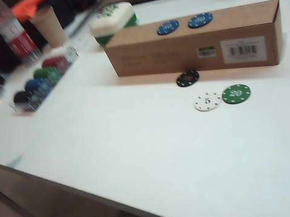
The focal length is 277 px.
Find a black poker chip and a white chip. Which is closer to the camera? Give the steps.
Black poker chip: at (187, 78), depth ≈ 46.7 cm
White chip: at (208, 100), depth ≈ 41.0 cm
Depths: 41.0 < 46.7
Closer: white chip
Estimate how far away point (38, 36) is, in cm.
85.3
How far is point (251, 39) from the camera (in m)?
0.39
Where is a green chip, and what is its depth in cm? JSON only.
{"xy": [235, 94], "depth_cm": 39.3}
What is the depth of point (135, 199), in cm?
34.9
